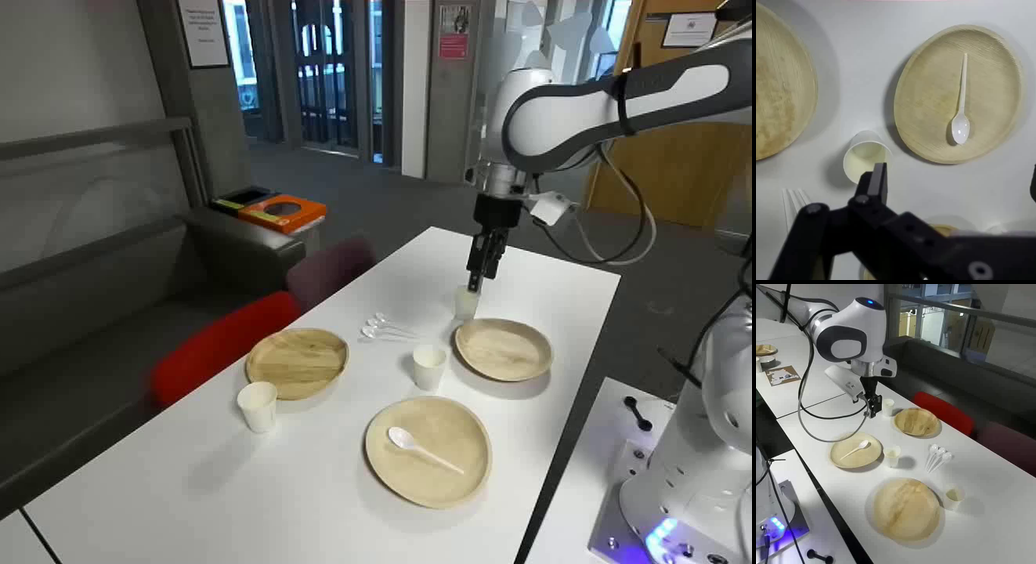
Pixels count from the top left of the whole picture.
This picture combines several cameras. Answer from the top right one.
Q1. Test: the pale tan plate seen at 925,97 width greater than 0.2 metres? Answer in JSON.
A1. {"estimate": true}

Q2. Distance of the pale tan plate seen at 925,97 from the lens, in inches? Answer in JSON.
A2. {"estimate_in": 18.9}

